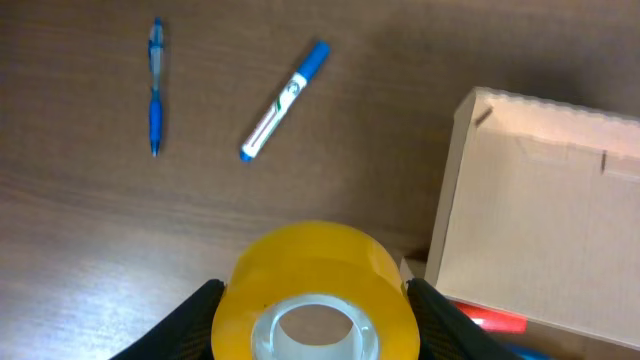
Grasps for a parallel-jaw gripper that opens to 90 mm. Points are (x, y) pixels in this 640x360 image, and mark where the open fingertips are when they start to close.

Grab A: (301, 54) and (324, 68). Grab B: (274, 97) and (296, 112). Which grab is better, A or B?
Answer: B

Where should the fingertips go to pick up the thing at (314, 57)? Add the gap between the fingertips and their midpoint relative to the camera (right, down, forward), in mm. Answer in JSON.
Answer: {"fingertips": [[271, 94], [299, 114]], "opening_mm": 35, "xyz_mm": [-36, -78, 331]}

